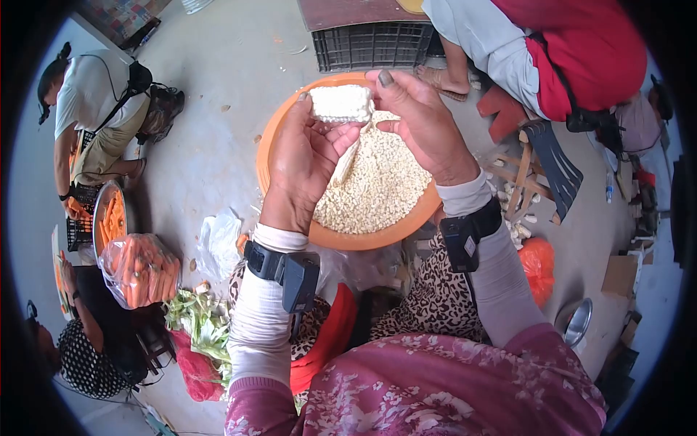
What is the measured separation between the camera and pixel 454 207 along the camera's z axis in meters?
0.23

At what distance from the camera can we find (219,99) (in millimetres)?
792

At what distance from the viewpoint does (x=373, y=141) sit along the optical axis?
63.9 cm

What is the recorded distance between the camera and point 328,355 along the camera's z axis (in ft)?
1.09

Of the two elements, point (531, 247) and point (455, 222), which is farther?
point (531, 247)

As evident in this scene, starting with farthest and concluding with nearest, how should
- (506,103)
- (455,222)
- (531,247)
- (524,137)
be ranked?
(531,247) > (506,103) > (524,137) > (455,222)

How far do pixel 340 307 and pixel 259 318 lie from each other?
23.9 cm

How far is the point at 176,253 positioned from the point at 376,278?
80.6 cm

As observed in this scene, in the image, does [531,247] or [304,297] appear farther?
[531,247]

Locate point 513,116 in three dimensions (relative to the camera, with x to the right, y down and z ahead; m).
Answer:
(0.557, -0.324, 0.552)

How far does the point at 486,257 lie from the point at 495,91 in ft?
2.33

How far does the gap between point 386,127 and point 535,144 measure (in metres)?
0.46

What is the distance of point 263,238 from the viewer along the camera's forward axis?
0.22 meters

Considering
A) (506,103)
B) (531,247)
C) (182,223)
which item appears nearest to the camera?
(506,103)

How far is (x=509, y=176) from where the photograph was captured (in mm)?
591

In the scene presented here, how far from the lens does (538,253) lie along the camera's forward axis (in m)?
0.61

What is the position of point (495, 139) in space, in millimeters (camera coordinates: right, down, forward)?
(579, -290, 712)

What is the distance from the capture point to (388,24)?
0.54 m

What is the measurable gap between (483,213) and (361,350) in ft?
0.87

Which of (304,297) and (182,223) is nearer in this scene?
(304,297)

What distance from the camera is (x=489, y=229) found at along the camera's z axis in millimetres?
219

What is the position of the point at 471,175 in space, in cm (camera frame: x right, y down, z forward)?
(12.2, -3.7, 19.9)

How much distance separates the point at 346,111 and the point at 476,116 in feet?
2.63
